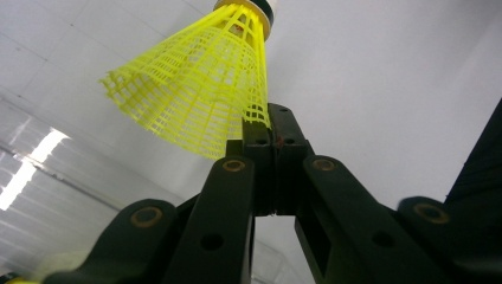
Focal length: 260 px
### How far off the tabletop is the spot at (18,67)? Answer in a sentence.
It's 0.0cm up.

